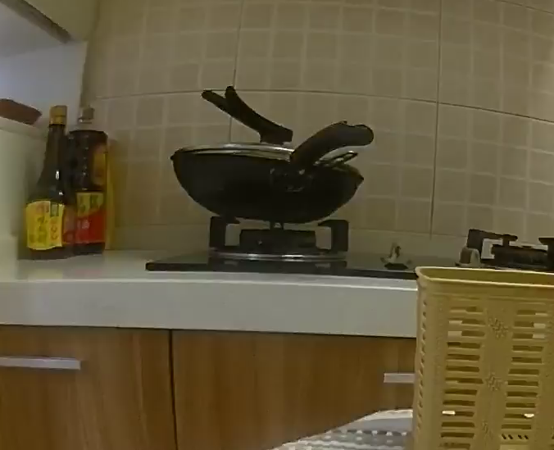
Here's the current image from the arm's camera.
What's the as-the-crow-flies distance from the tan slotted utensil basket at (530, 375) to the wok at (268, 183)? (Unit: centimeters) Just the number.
47.0
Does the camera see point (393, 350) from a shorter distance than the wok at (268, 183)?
Yep
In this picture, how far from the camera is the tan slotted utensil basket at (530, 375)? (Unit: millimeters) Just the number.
297
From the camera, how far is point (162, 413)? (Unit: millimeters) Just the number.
521
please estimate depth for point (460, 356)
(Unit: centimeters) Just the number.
30.9
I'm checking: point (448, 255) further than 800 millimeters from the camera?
Yep
